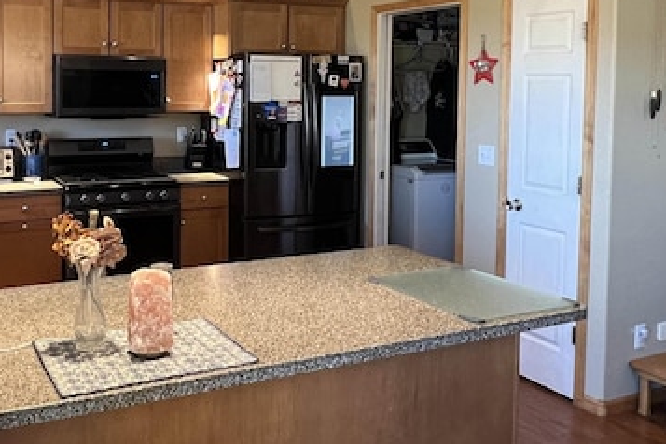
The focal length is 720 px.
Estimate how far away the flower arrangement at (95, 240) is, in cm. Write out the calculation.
Endpoints: (51, 246), (126, 246)
Physical size ≈ 18.3 cm
Size in the image = 126 - 51 = 75 px
Depth = focal length · physical size / size in the image = 720 · 18.3 / 75 = 175.7 cm
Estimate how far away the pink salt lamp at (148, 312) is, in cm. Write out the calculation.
Endpoints: (151, 267), (150, 359)
Physical size ≈ 22.4 cm
Size in the image = √((151 - 150)² + (359 - 267)²) = 92 px
Depth = focal length · physical size / size in the image = 720 · 22.4 / 92 = 175.3 cm
